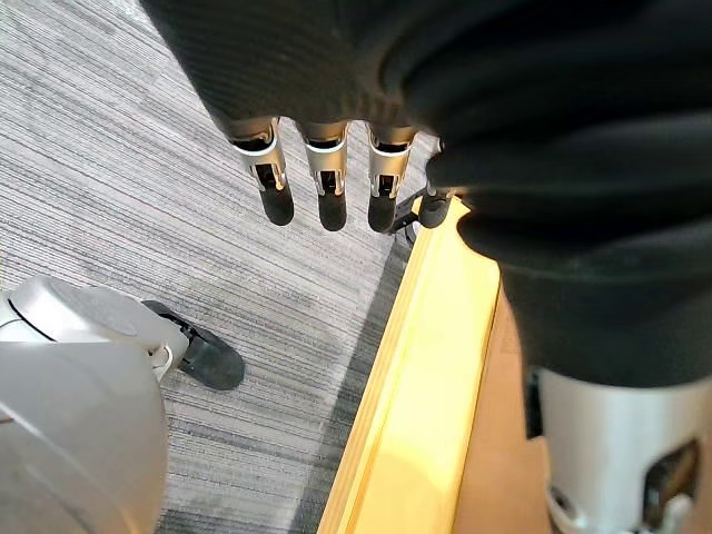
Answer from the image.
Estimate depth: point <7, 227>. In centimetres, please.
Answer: 43.9
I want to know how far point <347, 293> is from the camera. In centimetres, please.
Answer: 65.9
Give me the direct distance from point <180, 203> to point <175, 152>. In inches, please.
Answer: 3.3
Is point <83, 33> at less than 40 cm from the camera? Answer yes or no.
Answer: No.
